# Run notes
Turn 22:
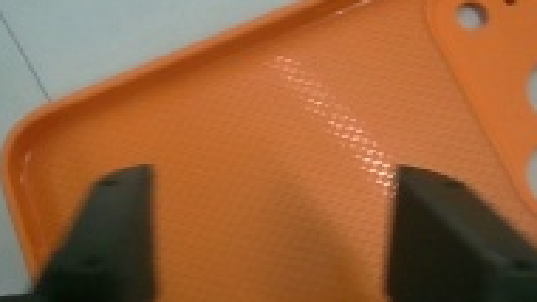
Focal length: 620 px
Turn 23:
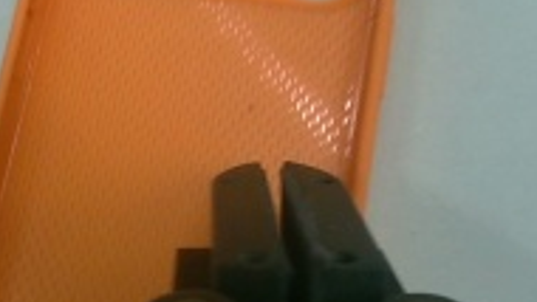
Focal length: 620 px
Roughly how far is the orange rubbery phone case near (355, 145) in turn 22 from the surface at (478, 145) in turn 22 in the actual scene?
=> Around 2.8 cm
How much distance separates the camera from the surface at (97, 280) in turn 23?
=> Around 10.5 cm
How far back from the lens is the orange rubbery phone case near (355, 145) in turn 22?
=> Around 14.5 cm
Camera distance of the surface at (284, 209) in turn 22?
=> Around 14.0 cm
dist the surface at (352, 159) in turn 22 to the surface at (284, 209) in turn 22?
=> Around 2.0 cm
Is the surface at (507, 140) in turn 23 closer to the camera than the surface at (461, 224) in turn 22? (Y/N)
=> N
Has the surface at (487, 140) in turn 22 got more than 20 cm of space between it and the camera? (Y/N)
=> N
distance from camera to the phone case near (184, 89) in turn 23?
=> Around 13.1 cm
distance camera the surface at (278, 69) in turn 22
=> Around 15.0 cm
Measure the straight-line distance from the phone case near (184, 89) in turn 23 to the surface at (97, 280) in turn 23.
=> Around 4.6 cm
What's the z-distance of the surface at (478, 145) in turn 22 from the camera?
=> Around 14.6 cm
